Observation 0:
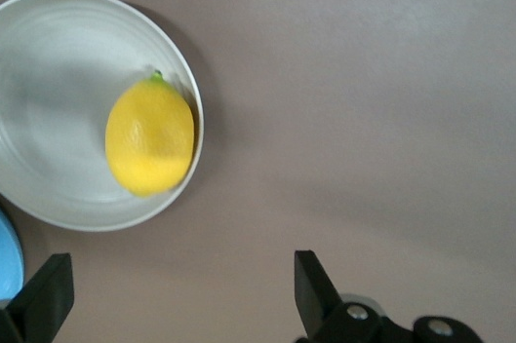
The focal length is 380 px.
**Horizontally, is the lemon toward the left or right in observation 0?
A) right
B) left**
B

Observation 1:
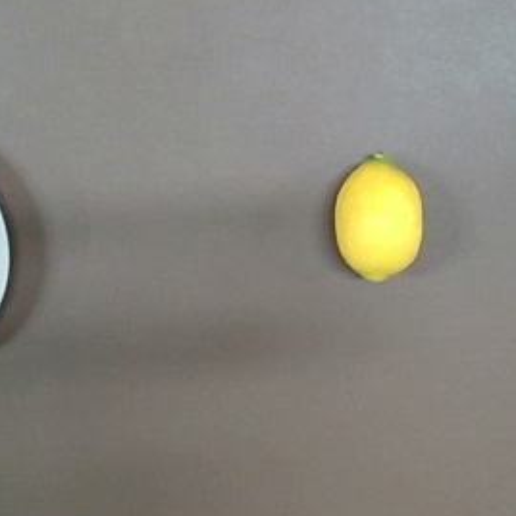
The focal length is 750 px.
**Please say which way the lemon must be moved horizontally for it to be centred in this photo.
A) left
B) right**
A

